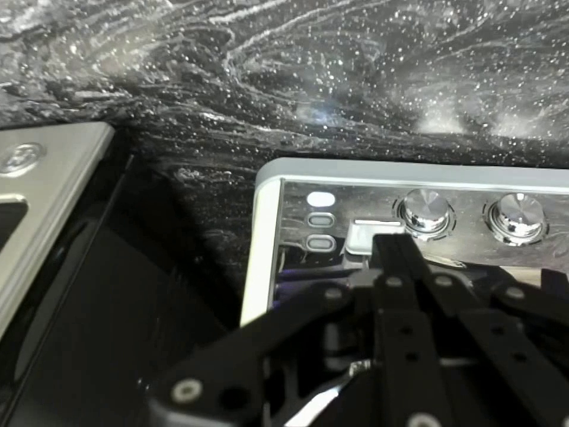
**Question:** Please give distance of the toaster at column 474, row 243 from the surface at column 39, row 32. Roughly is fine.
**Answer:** 28 centimetres

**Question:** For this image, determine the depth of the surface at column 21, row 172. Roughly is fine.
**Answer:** 24 centimetres

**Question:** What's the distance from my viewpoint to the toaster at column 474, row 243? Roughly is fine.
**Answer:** 26 centimetres

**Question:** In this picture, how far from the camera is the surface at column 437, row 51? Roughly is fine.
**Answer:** 24 centimetres

